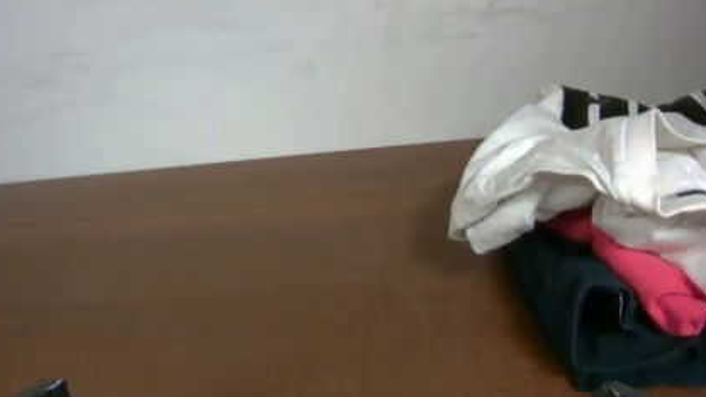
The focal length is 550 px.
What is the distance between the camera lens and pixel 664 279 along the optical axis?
12.07 inches

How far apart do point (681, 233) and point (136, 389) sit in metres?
0.337

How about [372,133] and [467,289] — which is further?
[372,133]

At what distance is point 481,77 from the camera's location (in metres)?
0.595

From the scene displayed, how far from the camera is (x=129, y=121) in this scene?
0.634 meters

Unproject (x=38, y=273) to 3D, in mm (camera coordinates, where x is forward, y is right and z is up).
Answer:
(482, -284, -68)

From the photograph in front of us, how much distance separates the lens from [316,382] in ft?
1.099

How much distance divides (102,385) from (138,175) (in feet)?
1.148

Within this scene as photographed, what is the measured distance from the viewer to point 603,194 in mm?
320

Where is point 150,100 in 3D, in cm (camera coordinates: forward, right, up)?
(62.2, -23.3, 11.2)

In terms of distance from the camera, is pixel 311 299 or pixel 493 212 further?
pixel 311 299

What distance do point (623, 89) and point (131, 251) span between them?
1.726 ft

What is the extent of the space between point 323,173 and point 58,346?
12.06 inches

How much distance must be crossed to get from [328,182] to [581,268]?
1.019ft

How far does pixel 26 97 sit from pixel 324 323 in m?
0.482

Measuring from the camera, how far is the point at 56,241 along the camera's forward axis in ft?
1.748

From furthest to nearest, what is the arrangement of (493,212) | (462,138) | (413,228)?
(462,138)
(413,228)
(493,212)

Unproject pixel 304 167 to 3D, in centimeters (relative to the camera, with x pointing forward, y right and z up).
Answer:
(61.9, -5.5, 3.5)

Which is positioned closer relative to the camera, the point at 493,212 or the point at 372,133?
the point at 493,212

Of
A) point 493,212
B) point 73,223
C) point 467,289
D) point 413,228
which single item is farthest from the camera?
point 73,223

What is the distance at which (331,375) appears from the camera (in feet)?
1.113

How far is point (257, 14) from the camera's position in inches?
22.49

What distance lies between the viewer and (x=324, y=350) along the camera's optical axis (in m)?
0.360
